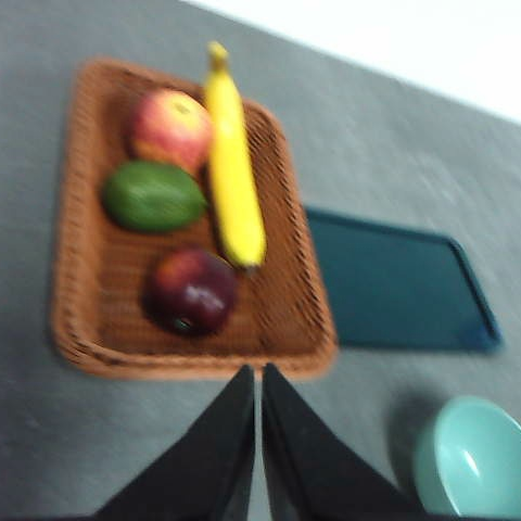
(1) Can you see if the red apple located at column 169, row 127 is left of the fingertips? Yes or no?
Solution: Yes.
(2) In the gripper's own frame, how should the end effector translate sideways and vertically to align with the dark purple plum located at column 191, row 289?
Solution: Move the gripper 4.7 cm left and 6.5 cm down.
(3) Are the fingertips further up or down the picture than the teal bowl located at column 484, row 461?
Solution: The fingertips are further up in the picture.
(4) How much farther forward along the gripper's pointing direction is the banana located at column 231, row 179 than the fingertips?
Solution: 31.7 cm.
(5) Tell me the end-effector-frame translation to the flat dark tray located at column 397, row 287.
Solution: The fingertips will meet the flat dark tray located at column 397, row 287 after a gripper-frame move of 14.7 cm right, 13.9 cm down and 37.9 cm forward.
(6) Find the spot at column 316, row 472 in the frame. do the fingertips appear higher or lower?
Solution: The fingertips are higher in the frame.
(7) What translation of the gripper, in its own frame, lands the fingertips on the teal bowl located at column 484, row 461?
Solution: The fingertips will meet the teal bowl located at column 484, row 461 after a gripper-frame move of 19.7 cm right, 24.7 cm down and 24.1 cm forward.
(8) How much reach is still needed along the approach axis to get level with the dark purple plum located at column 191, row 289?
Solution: Around 20.4 cm to go.
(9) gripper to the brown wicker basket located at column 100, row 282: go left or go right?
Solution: The brown wicker basket located at column 100, row 282? left.
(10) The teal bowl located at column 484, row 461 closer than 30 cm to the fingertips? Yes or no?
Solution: No.
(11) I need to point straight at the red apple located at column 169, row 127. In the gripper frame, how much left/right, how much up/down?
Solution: In the gripper's own frame, pointing the fingers straight at the red apple located at column 169, row 127 calls for a shift of 7.3 cm left and 3.3 cm up.
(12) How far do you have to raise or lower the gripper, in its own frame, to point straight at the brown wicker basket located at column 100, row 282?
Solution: Move the gripper 7.0 cm down.
